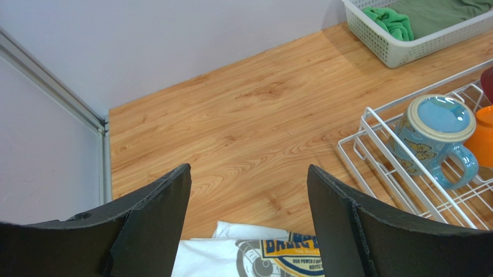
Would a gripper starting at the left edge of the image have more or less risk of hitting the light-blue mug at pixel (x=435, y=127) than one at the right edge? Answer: less
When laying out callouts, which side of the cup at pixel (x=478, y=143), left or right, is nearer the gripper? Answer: left
